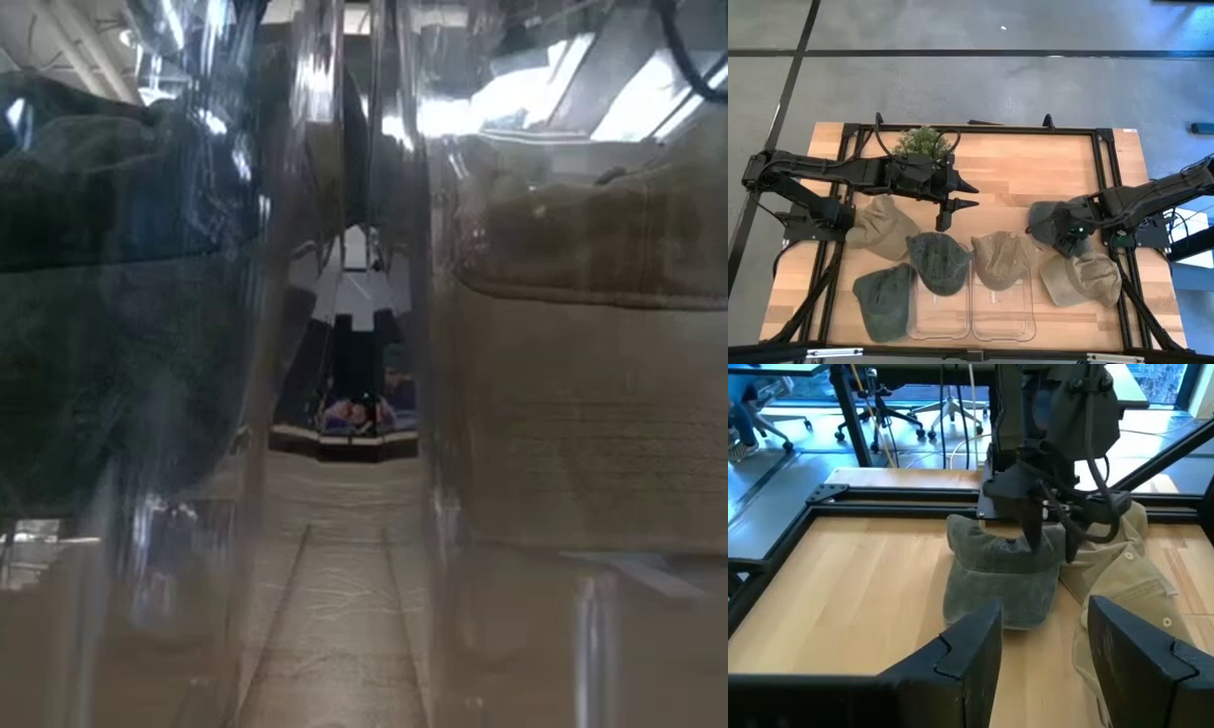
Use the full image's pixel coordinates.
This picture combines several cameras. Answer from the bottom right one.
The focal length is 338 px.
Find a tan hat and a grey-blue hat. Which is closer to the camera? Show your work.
Tan hat: at (1130, 573), depth ≈ 31.1 cm
Grey-blue hat: at (1001, 576), depth ≈ 45.1 cm
Comparison: 31.1 < 45.1
Answer: tan hat
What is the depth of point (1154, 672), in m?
0.07
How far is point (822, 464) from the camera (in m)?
2.44
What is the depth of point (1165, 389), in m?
3.24
